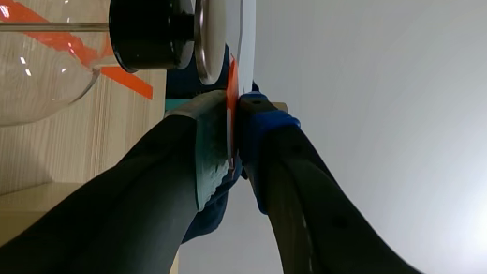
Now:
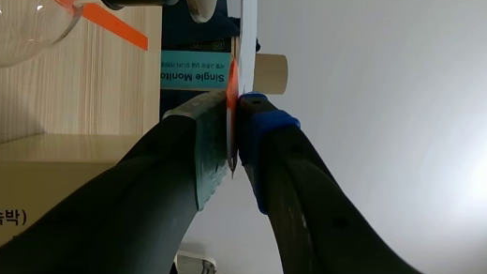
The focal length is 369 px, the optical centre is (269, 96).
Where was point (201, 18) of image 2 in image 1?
[209, 79]
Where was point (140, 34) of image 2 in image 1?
[145, 84]
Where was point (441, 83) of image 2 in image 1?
[440, 128]
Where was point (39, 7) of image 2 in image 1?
[63, 70]
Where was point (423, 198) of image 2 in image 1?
[429, 246]
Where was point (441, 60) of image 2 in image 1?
[438, 105]
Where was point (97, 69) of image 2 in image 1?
[104, 120]
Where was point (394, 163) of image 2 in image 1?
[397, 210]
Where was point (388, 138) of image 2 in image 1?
[389, 184]
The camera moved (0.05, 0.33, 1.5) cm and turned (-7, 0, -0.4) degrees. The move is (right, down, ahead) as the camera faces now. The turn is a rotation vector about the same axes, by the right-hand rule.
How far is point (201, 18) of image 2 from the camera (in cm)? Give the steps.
Match in image 1: (209, 79)
Lens distortion: small
Without the rotation = (209, 79) rotated by (7, 0, 0.4) degrees = (208, 33)
Parallax in y = 33 - 18 = 15 px
Pixels from centre = 33 - 96 = -63 px
Depth = (focal length * move down - pixels from centre * move ahead) / parallax = (369 * 0.33 - (-63) * 1.5) / 15 = (121.77 - (-94.5)) / 15 = 216.27 / 15 = 14.4 cm
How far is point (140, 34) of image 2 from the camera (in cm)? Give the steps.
Match in image 1: (145, 84)
Lens distortion: small
Without the rotation = (145, 84) rotated by (7, 0, 0.4) degrees = (144, 38)
Parallax in x = 144 - 140 = 4 px, too small to triangulate
Estimated depth: about 49.2 cm
